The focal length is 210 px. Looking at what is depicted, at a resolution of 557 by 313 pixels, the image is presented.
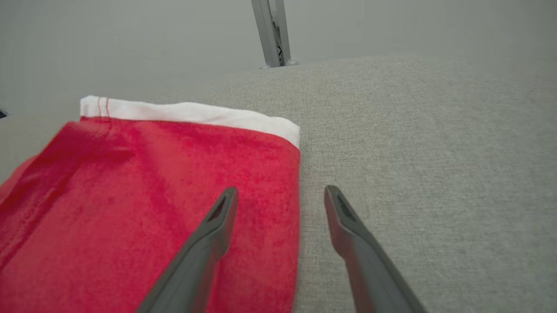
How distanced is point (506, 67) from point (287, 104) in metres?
0.222

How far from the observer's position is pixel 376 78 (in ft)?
0.707

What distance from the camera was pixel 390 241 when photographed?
107mm

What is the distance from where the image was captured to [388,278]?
2.39 inches

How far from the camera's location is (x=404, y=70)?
220 millimetres

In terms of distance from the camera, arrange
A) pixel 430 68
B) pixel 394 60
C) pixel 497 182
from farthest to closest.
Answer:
pixel 394 60 > pixel 430 68 > pixel 497 182

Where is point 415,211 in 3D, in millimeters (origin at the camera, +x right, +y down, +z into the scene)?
(75, 30, 115)

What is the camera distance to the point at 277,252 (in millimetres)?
98

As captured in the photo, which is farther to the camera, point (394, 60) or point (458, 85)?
point (394, 60)

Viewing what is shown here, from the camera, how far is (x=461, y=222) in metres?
0.107

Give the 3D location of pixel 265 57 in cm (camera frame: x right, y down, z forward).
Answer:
(-2.8, -24.2, 52.8)

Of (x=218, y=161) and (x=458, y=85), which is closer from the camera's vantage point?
(x=218, y=161)

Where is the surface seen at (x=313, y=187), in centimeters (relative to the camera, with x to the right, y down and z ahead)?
(2.3, 2.0, 13.5)

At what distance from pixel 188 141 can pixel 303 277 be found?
0.330 feet

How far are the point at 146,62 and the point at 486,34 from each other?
2.650ft

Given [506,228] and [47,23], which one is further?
[47,23]

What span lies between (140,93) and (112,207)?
0.716ft

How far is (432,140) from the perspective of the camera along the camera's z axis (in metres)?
0.147

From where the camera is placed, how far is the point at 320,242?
0.365 ft

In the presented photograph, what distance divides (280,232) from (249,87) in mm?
184

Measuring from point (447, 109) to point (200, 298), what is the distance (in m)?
0.205

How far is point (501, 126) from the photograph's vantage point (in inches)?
5.82

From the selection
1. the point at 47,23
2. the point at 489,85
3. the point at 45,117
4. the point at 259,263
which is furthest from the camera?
the point at 47,23
